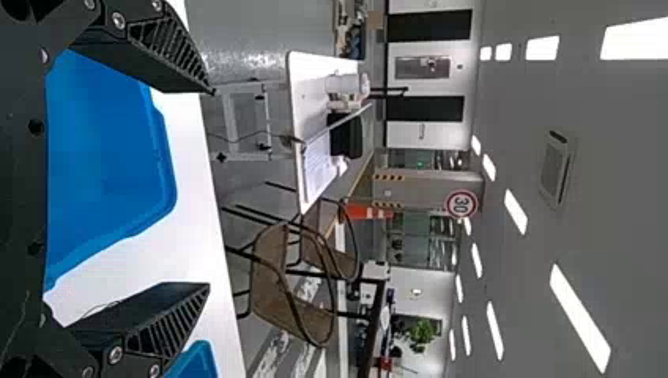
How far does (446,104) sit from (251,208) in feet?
26.833

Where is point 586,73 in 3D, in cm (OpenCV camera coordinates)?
(250.3, -113.8, 334.8)

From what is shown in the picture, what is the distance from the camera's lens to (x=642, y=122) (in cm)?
249.7

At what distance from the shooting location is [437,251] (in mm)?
11323

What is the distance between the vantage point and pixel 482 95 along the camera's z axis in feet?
27.584

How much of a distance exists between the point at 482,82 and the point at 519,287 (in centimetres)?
541.0

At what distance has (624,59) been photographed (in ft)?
8.787

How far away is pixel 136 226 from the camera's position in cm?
36.7

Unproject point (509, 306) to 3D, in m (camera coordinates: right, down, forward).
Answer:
(2.842, 1.930, 5.495)

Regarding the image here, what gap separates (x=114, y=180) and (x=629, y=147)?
339.4 cm

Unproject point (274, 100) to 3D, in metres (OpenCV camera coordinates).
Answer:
(-0.478, -0.707, 2.742)

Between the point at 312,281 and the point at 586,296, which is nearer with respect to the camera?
the point at 586,296

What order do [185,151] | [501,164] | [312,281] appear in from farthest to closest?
[501,164], [312,281], [185,151]

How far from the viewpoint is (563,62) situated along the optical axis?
12.832 ft

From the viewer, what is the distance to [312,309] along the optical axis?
185.0 cm

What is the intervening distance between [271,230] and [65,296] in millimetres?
1329

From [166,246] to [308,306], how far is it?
4.765ft

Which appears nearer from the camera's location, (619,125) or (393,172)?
(619,125)

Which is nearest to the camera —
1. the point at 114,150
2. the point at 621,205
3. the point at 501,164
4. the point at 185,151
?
the point at 114,150

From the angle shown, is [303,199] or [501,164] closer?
[303,199]

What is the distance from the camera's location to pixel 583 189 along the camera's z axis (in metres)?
3.297

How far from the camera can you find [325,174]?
1.574m

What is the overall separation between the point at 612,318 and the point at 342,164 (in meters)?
2.654
